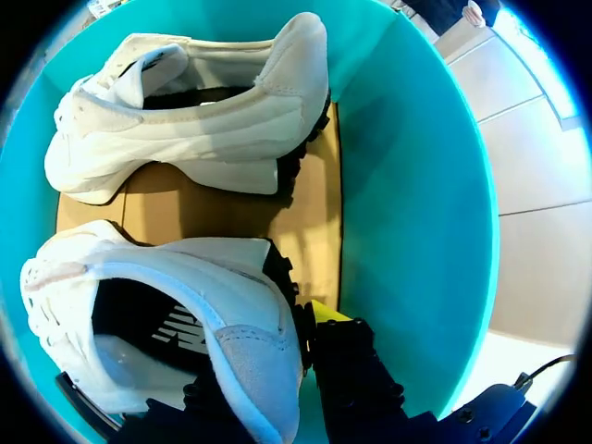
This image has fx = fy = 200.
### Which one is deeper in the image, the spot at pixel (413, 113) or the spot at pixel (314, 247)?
the spot at pixel (314, 247)

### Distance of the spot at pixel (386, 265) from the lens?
approximately 11.3 centimeters

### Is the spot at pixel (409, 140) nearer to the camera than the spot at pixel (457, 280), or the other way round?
the spot at pixel (457, 280)

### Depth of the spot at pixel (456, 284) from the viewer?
approximately 6.0 centimeters

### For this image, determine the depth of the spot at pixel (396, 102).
approximately 9.6 centimeters

